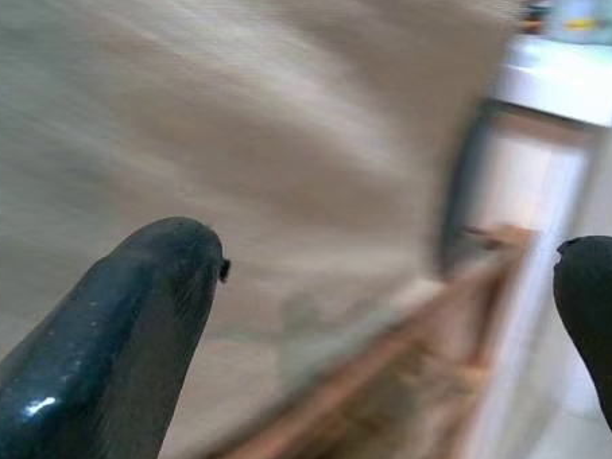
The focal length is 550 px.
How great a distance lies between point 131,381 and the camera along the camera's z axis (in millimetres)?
69

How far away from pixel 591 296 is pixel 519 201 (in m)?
0.452

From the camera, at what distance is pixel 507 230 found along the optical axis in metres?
0.523

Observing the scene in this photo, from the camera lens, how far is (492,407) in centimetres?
67.8

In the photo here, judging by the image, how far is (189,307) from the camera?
0.292 ft

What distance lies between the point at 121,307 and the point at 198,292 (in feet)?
0.082

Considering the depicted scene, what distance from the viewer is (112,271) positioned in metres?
0.075

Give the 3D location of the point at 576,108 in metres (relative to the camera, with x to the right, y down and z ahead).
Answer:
(0.246, -0.111, 0.473)

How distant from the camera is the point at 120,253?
81 millimetres

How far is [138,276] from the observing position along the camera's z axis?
0.073 m

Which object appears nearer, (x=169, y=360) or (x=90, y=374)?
(x=90, y=374)

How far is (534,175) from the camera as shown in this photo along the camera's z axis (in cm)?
49.3

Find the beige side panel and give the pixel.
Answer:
(184, 82)

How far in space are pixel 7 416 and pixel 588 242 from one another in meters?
0.085

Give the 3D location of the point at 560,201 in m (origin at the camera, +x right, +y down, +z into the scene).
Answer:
(0.245, -0.027, 0.507)

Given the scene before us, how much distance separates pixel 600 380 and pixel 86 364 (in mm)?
77
